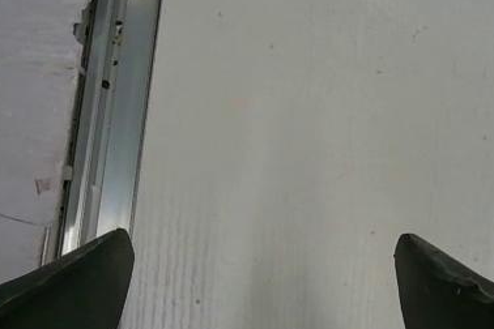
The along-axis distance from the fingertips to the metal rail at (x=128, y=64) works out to 0.17 m.
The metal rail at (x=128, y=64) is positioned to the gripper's left.
